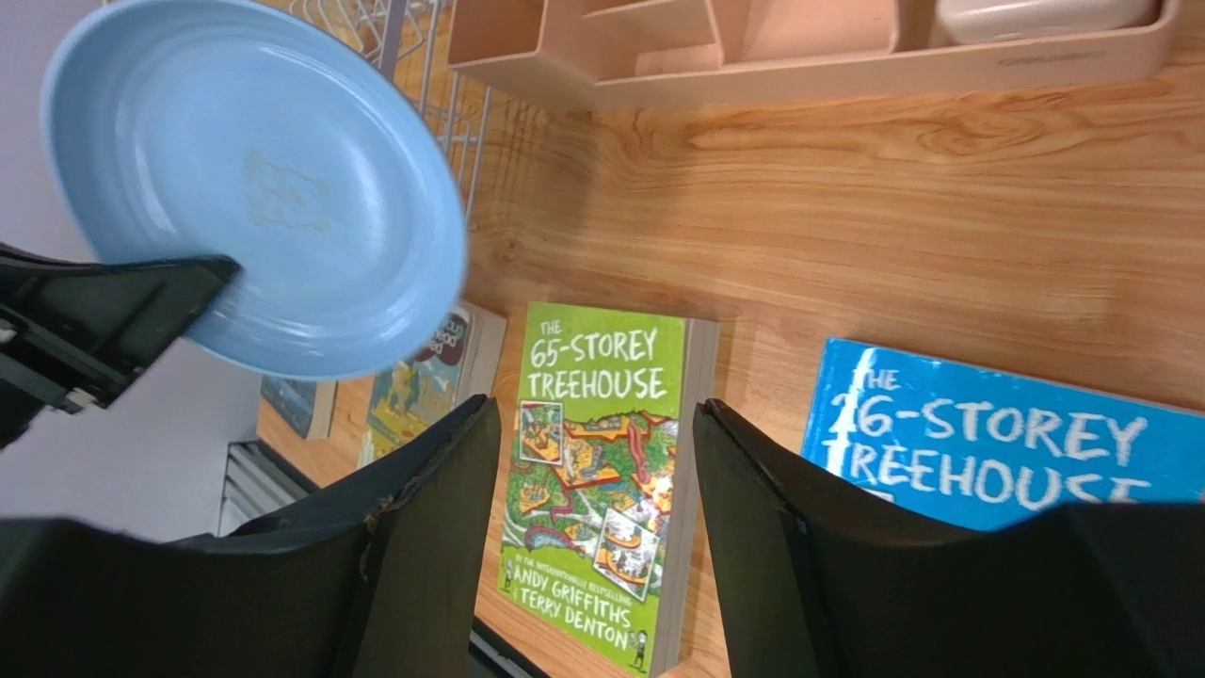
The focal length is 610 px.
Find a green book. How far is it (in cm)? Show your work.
Position in the image: (617, 375)
Edge pixels: (583, 642), (624, 311)
Apparent span = sqrt((624 - 583)^2 + (642 - 311)^2) = 334 px
Actual span ≈ 19.4 cm
Distance = focal length * actual span / apparent span = 610 * 19.4 / 334 = 35.4 cm
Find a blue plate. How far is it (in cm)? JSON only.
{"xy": [240, 147], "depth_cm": 29.0}
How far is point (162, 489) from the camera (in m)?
0.750
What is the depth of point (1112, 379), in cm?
22.4
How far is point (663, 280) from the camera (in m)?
0.358
